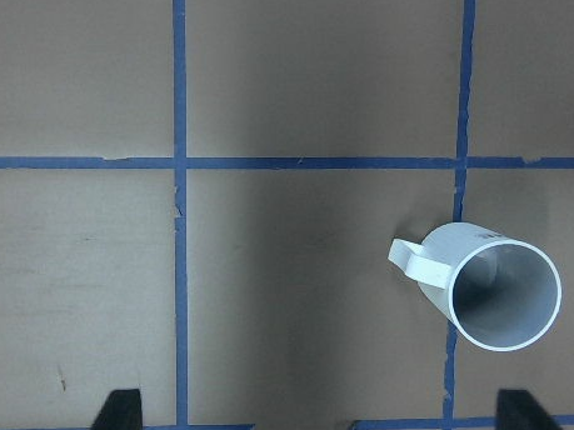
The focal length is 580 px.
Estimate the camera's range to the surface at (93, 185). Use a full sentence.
The z-distance from the camera to the surface at (93, 185) is 0.478 m.
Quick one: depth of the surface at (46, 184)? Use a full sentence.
The estimated depth of the surface at (46, 184) from the camera is 0.475 m.
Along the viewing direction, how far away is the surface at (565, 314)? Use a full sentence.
The surface at (565, 314) appears at a camera distance of 0.535 m.
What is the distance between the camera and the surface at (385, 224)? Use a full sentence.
The surface at (385, 224) is at a depth of 0.506 m.
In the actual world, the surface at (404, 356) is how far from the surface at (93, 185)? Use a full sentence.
The Euclidean distance from the surface at (404, 356) to the surface at (93, 185) measures 0.310 m.
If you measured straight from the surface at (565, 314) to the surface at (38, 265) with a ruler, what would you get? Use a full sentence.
The surface at (38, 265) lies at a distance from the surface at (565, 314) of about 0.467 m.
